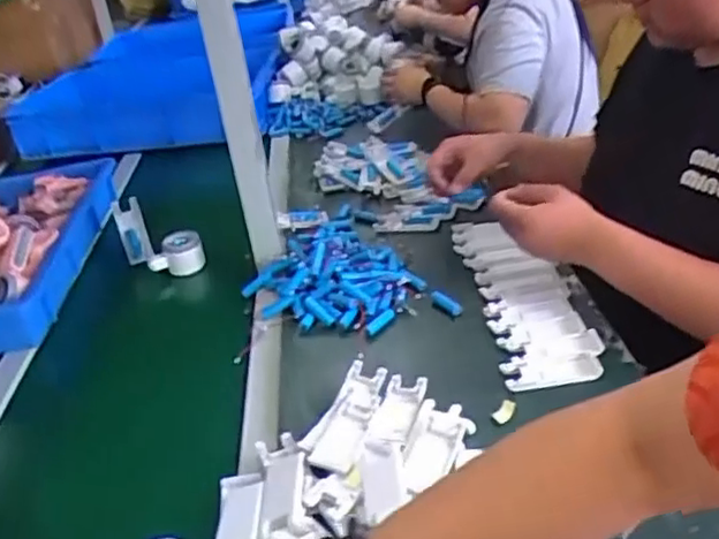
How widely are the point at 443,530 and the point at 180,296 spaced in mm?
831

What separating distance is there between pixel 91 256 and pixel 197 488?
473mm

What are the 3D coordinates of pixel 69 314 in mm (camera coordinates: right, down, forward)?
(-465, 73, 1159)

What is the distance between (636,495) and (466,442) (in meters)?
0.366

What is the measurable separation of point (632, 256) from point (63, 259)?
82.5 centimetres

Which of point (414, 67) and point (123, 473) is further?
point (414, 67)

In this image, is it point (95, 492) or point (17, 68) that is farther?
point (17, 68)

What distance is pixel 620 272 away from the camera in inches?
34.31

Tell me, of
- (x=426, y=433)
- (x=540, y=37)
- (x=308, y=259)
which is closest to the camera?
(x=426, y=433)

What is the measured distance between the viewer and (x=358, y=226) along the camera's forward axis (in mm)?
1184

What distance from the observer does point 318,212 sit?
3.881 ft

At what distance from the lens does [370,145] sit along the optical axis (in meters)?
1.391

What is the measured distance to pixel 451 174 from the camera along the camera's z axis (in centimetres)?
108.2

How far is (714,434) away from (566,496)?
0.097 meters

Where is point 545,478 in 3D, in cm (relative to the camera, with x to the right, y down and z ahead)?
(10.1, 11.3, 39.2)

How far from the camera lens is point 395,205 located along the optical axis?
3.999 ft

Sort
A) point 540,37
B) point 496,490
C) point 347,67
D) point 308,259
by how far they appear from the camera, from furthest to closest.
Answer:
point 347,67
point 540,37
point 308,259
point 496,490

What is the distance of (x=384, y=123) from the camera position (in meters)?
1.535

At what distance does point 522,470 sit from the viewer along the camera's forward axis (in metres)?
0.396

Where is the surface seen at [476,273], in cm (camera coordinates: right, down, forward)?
(16.1, 0.6, 99.3)

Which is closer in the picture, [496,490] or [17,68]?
[496,490]

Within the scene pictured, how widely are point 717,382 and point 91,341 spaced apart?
1.049 m

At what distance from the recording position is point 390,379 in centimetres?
80.7
